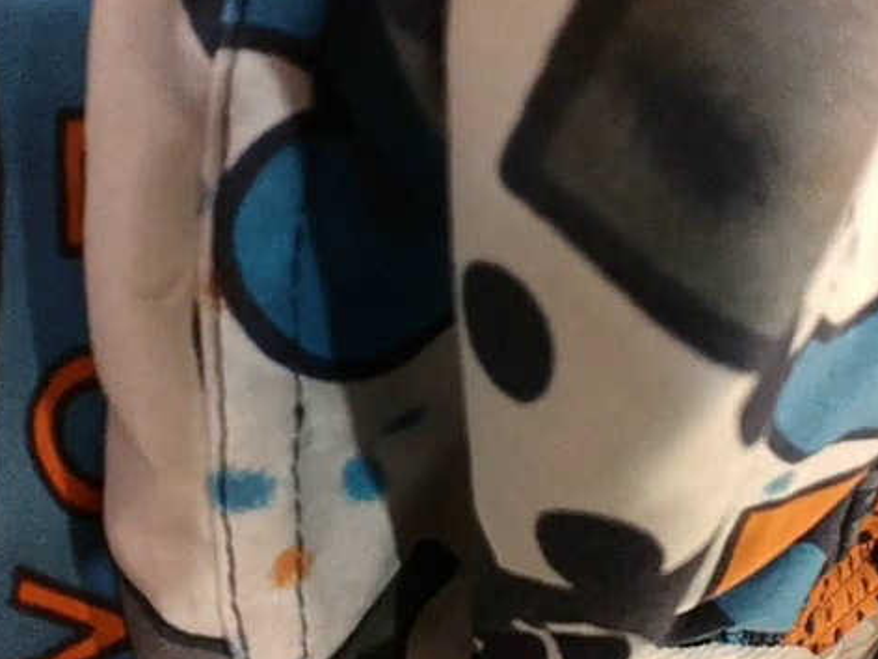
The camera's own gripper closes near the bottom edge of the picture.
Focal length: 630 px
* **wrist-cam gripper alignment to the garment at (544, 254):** right 0 centimetres, then up 7 centimetres
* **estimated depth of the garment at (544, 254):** 5 centimetres
